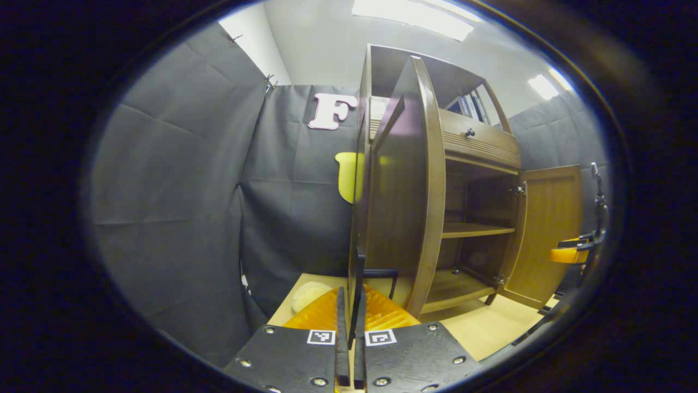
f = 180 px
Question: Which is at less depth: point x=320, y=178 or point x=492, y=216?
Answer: Should be point x=492, y=216.

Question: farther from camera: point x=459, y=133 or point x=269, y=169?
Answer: Point x=269, y=169 is farther.

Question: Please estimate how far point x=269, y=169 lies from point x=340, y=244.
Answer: I'd say 61.5 cm.

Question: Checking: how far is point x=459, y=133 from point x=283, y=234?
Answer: approx 93.5 cm

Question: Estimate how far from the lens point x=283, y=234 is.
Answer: It's roughly 87.9 cm from the lens.

